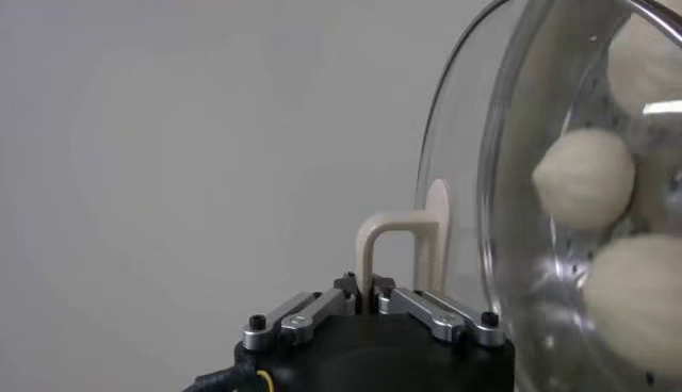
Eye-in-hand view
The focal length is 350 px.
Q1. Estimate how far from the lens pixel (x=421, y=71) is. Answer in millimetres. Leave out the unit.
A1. 486

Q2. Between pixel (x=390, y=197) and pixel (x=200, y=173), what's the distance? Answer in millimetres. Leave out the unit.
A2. 282

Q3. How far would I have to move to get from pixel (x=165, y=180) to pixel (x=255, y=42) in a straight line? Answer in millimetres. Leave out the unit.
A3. 241

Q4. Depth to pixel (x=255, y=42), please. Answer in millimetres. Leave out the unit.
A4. 489

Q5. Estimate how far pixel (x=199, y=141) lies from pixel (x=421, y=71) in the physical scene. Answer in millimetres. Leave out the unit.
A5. 333

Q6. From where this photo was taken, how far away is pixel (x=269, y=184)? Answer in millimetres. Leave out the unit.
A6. 513

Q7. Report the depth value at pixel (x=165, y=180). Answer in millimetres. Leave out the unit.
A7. 521

